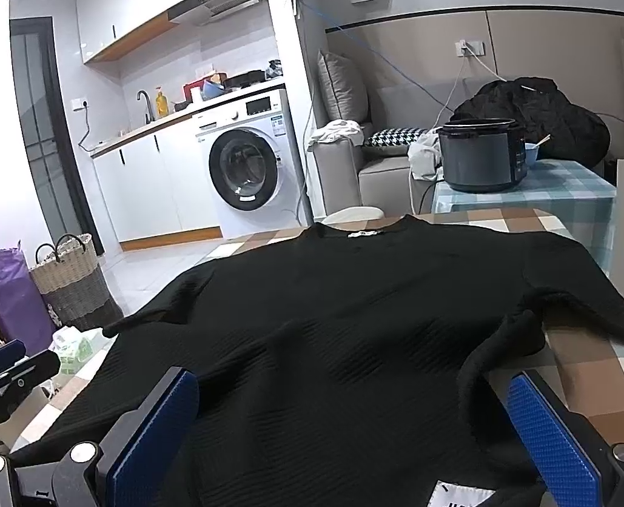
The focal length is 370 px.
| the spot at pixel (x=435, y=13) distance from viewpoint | 2.38m |
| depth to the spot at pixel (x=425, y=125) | 2.60m |
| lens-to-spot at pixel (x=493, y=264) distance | 0.44m |
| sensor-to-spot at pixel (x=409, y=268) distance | 0.48m |
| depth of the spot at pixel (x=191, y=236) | 3.01m |
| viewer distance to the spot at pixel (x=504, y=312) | 0.32m |
